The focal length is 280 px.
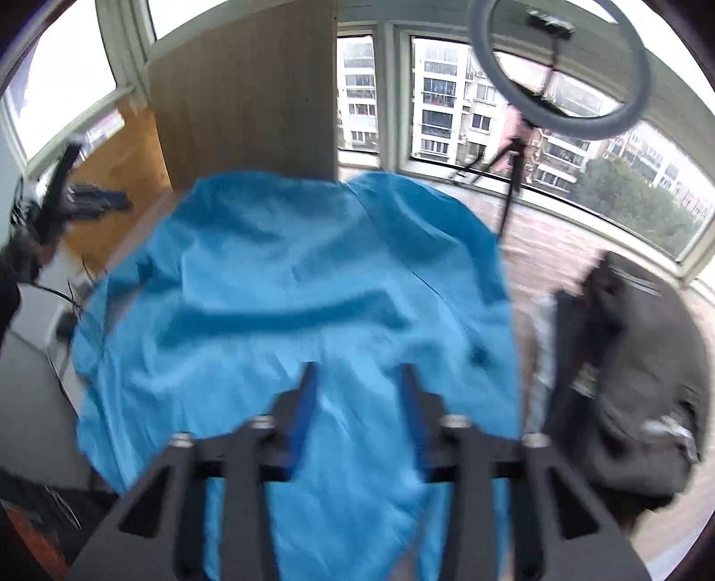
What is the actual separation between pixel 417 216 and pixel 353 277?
13.4 centimetres

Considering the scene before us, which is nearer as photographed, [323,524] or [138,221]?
[323,524]

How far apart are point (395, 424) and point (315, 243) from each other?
27.5 centimetres

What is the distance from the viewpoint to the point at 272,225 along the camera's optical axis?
44.1 cm

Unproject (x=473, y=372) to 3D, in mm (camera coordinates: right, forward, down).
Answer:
(132, 279, 82)

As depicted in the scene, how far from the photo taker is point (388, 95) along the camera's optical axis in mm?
391

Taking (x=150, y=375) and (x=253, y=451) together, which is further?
(x=150, y=375)

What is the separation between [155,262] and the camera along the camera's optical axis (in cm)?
42.6

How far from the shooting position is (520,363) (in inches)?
10.84

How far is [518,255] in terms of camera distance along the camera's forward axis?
357 mm

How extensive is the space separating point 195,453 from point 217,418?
0.865 ft

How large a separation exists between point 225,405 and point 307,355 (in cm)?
12.1

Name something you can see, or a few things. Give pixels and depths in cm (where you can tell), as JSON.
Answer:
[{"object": "shirt", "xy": [290, 290], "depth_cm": 36.3}, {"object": "tripod", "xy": [516, 158]}]

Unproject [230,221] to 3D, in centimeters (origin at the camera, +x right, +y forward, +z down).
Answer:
(-23.5, 46.4, -14.5)

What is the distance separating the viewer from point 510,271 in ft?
1.125

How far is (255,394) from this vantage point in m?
0.291

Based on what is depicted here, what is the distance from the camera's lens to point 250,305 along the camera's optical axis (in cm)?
35.7

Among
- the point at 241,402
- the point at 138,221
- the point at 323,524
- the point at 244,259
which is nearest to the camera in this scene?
the point at 323,524
